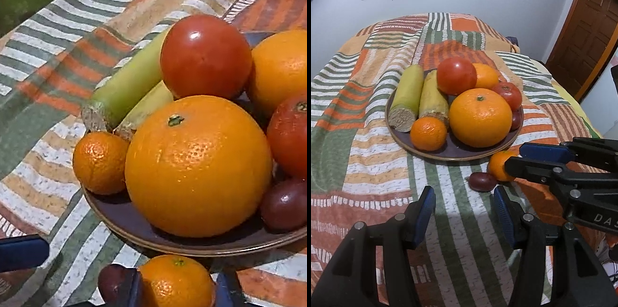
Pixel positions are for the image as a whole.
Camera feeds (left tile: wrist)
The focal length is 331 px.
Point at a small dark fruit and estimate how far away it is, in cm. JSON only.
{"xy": [291, 204], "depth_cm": 13.1}
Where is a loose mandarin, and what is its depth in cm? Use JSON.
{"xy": [176, 292], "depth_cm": 12.5}
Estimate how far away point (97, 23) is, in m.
0.380
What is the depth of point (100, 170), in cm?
17.2
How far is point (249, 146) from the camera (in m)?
0.129
